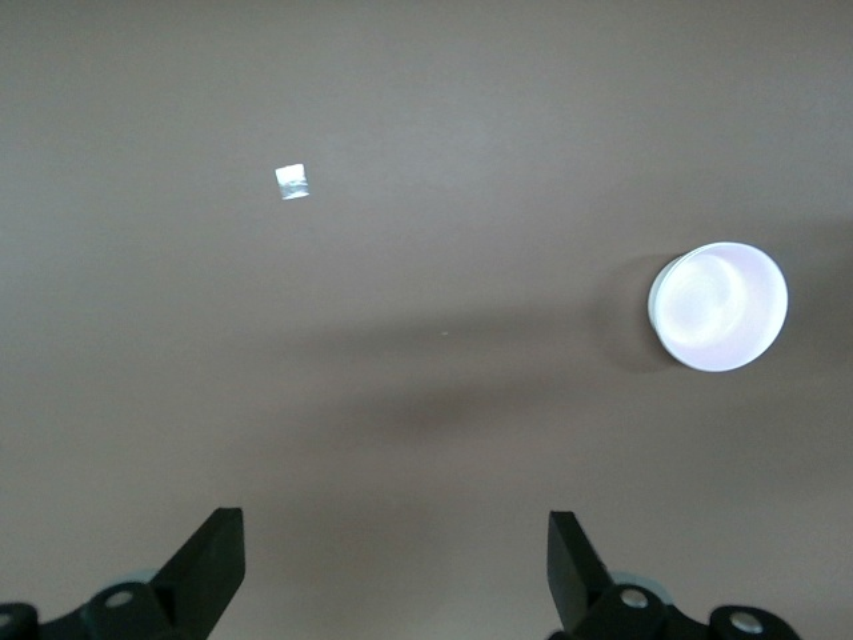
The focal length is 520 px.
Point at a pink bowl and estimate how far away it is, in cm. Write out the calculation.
Location: (717, 306)
Opposite edges: (693, 251), (748, 362)
Size in pixels = √((748 - 693)² + (362 - 251)²) = 124 px
Real size ≈ 11.9 cm
Depth = focal length × real size / size in pixels = 520 × 11.9 / 124 = 49.9 cm
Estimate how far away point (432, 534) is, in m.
0.563
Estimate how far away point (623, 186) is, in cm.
49.6
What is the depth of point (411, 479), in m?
0.552
